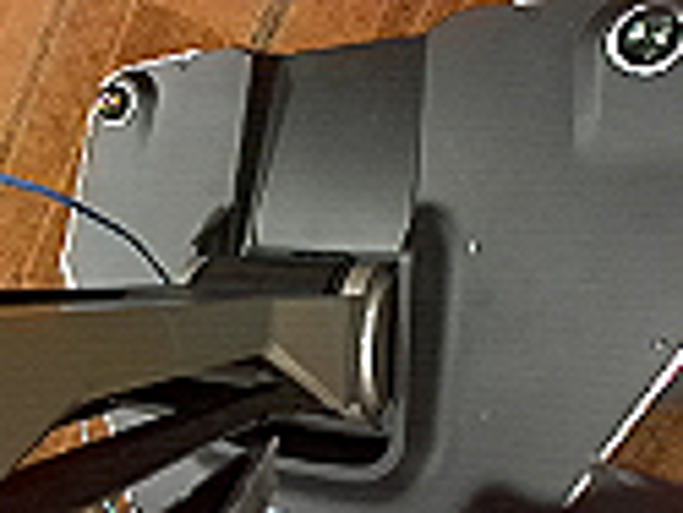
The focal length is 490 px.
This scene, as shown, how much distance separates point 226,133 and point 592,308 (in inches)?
15.16

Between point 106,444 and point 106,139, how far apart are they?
47.5 cm

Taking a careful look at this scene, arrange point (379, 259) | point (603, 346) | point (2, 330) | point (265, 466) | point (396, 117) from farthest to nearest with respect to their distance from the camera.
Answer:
point (396, 117)
point (379, 259)
point (603, 346)
point (2, 330)
point (265, 466)

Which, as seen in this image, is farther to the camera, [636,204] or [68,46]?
[68,46]

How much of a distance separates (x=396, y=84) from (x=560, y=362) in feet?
0.932

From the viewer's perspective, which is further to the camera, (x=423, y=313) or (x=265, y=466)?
(x=423, y=313)

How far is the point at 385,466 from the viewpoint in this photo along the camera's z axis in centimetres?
37.5

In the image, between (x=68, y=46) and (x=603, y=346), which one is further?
(x=68, y=46)

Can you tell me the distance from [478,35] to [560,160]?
0.447ft

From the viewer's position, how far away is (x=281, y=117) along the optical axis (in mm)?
535

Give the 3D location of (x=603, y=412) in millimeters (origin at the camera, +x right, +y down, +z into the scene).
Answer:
(188, 112, 349)

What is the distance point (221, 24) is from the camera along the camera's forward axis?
756 millimetres

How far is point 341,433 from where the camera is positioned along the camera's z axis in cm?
40.3

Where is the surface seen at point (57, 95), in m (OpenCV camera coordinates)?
(-0.547, -0.311, 0.963)

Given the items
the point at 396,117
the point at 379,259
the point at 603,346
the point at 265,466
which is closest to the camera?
the point at 265,466

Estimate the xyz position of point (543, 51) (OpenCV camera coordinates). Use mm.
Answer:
(164, -166, 395)

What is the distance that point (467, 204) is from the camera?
0.402m

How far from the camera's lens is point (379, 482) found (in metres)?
0.384

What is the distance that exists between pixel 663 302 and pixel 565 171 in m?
0.119

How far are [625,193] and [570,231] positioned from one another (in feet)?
0.156

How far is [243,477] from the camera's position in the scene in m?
0.115

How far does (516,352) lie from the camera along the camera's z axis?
369 mm

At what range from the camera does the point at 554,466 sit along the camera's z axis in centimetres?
35.4
